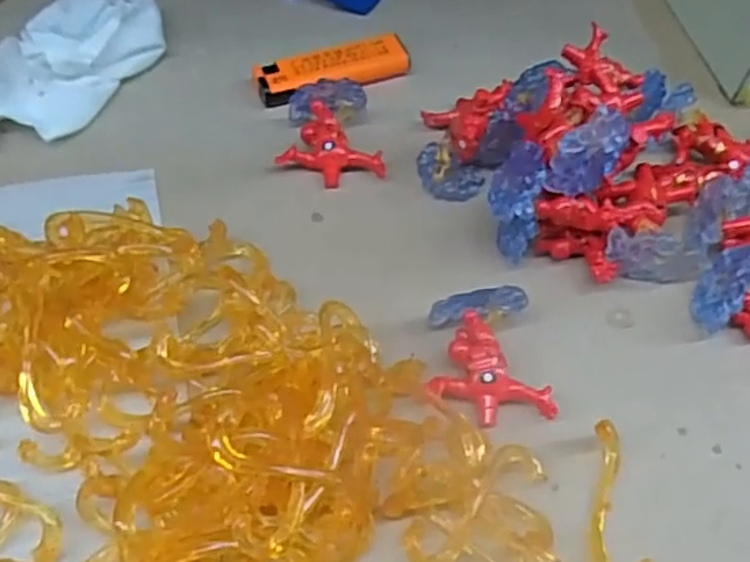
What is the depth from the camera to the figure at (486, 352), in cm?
29.4
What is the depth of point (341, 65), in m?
0.39
